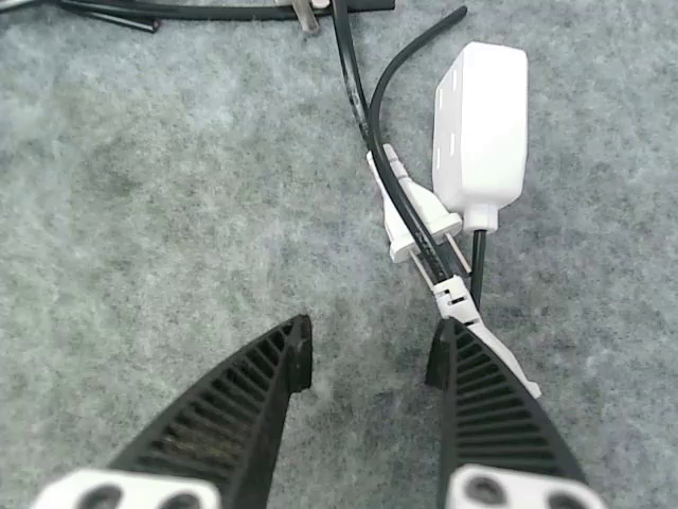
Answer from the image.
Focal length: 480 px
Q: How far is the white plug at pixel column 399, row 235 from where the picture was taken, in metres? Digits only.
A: 0.146
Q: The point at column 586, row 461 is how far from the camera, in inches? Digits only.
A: 5.6
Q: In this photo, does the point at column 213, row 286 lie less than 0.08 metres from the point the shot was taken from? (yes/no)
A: no
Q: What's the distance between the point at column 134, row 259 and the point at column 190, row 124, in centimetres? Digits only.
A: 4.7
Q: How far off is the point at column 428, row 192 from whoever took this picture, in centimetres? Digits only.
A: 14.9
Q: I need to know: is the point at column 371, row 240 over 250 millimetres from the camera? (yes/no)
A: no
